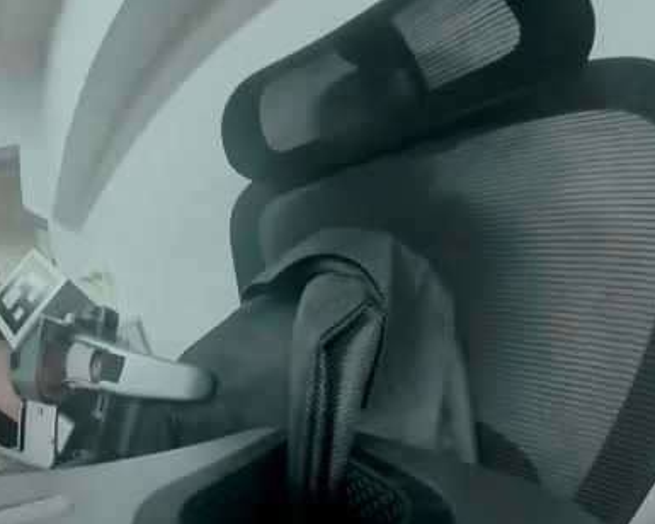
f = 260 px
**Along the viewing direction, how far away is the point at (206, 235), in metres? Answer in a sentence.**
The point at (206, 235) appears at a camera distance of 0.523m.

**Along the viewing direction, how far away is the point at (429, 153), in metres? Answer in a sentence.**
The point at (429, 153) appears at a camera distance of 0.227m.

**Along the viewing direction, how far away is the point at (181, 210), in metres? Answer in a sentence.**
The point at (181, 210) appears at a camera distance of 0.568m.

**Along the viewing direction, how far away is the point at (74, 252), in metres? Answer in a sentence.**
The point at (74, 252) appears at a camera distance of 1.353m.

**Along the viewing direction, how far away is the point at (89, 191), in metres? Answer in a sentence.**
The point at (89, 191) appears at a camera distance of 1.032m.

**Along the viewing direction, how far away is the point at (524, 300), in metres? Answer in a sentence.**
The point at (524, 300) appears at a camera distance of 0.177m.

